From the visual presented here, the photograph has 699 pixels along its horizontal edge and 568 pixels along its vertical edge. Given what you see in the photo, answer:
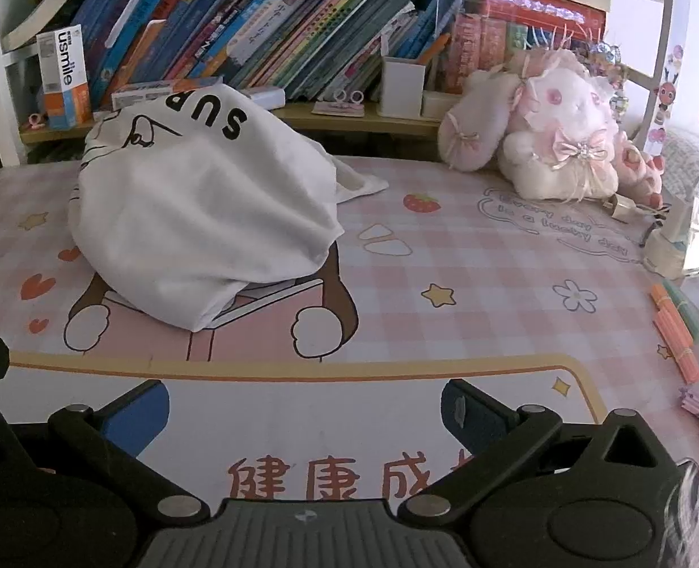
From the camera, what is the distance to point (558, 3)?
437 mm

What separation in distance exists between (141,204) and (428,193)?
0.924ft

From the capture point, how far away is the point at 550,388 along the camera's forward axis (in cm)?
24.4

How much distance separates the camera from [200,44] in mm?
466

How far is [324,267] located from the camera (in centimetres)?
31.9

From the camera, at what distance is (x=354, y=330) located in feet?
0.892

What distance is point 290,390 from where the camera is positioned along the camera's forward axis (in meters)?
0.232

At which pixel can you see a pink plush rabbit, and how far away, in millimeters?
(550, 138), 405 millimeters

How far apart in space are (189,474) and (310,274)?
170mm

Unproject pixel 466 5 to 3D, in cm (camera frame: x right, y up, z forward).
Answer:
(16.3, 35.9, 45.2)

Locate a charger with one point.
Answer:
[680,234]

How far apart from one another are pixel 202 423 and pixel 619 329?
12.26 inches

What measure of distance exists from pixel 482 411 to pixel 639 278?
359 mm

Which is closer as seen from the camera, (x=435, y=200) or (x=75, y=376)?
(x=75, y=376)

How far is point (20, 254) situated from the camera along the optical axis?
0.302m

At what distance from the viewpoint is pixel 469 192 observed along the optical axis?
441 millimetres

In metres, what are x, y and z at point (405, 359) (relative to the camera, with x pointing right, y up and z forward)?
(0.034, -0.046, 0.256)

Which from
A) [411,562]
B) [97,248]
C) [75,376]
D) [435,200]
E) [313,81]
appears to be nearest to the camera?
[411,562]

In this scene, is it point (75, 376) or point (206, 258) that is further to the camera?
point (206, 258)
